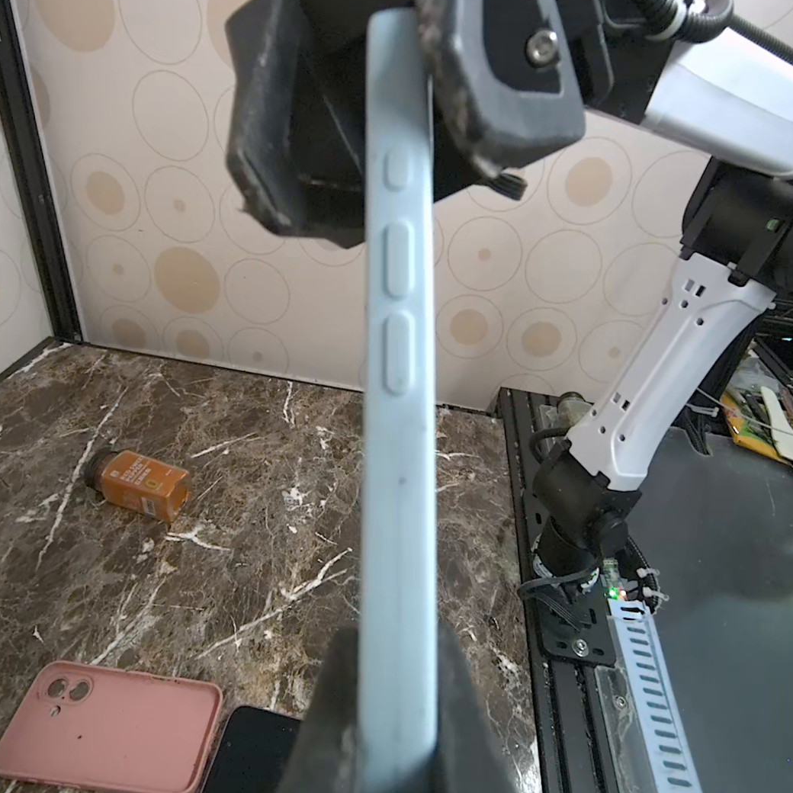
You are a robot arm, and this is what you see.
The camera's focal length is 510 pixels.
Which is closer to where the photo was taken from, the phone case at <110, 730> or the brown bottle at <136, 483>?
phone case

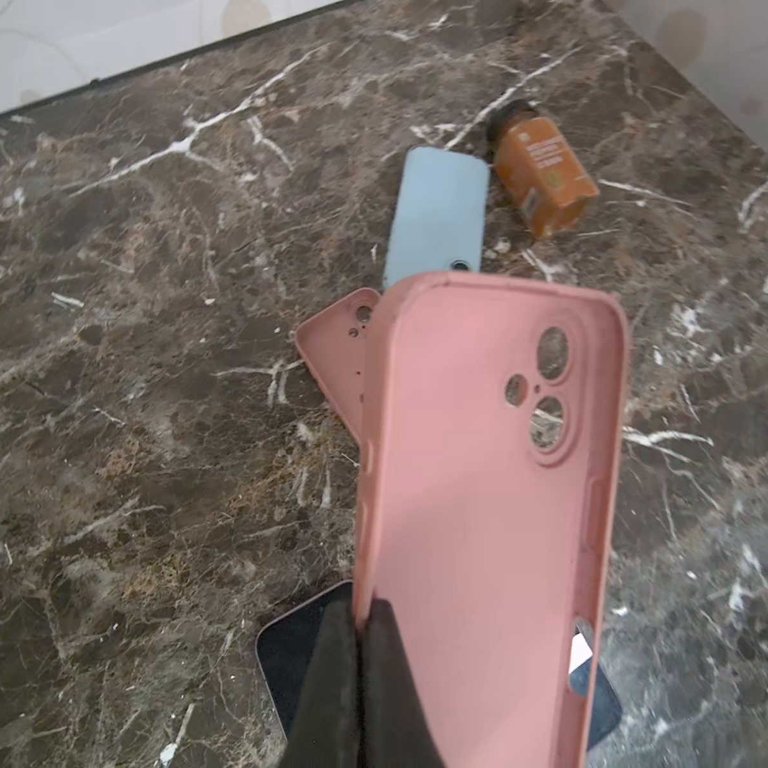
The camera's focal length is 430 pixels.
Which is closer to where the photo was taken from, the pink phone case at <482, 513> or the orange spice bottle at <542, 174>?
pink phone case

